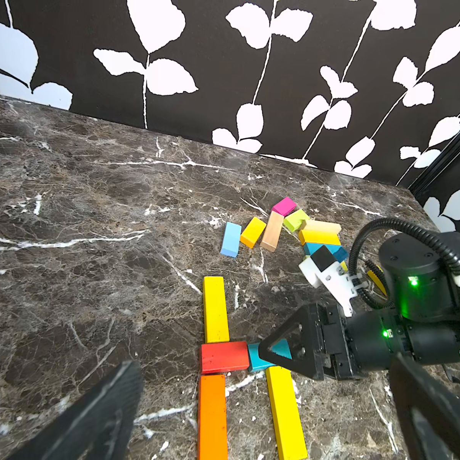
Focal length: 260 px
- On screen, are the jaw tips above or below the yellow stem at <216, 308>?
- below
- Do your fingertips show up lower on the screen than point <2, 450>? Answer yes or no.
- no
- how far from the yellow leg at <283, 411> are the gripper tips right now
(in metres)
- about 0.268 m
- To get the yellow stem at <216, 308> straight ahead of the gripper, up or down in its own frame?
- down
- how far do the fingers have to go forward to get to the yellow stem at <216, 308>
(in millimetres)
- about 208 mm
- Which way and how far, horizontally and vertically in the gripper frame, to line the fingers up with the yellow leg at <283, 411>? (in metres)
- right by 0.027 m, down by 0.239 m
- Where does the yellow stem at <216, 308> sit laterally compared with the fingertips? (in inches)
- left by 2.5 in
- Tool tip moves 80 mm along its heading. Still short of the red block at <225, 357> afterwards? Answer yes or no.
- yes
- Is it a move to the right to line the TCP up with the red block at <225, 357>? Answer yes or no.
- no
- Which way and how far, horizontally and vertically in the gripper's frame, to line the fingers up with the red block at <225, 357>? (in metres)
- left by 0.046 m, down by 0.198 m
